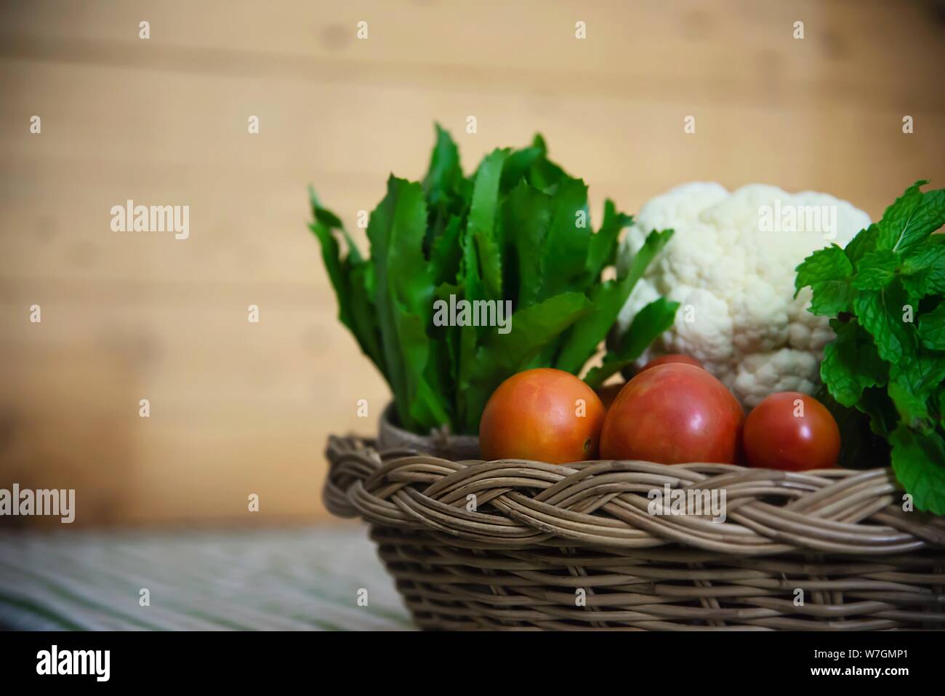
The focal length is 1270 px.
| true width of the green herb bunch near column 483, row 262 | 6.0 inches |
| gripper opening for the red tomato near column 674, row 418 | 2.4 inches |
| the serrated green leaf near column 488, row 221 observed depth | 24.9 inches |
